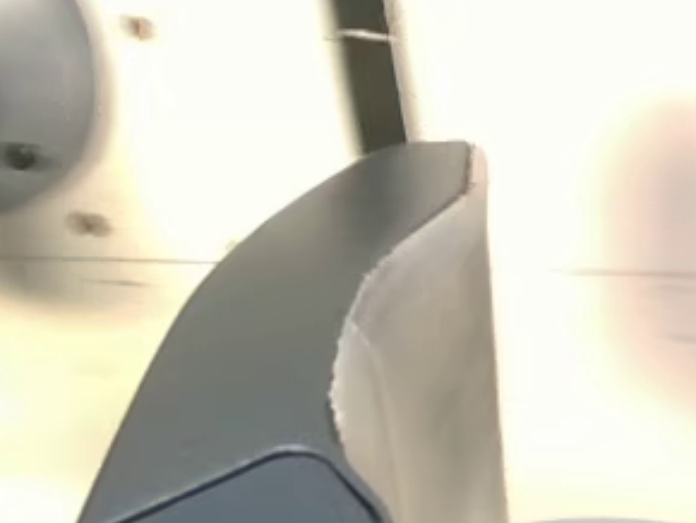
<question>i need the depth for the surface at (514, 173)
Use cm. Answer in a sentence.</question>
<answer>Measured from the camera, the surface at (514, 173) is 24.2 centimetres away.</answer>
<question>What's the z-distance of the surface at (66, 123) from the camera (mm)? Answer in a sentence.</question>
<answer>The distance between the lens and the surface at (66, 123) is 268 millimetres.</answer>
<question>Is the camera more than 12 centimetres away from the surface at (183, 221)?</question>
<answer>Yes</answer>
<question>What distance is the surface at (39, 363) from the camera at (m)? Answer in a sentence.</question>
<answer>The surface at (39, 363) sits 0.341 metres from the camera.</answer>
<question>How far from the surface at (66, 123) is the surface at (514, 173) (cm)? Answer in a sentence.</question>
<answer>The segment joining the surface at (514, 173) and the surface at (66, 123) has a length of 12.4 centimetres.</answer>
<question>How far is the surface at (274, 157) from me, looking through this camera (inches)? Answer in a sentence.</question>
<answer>The range from the camera to the surface at (274, 157) is 10.4 inches.</answer>
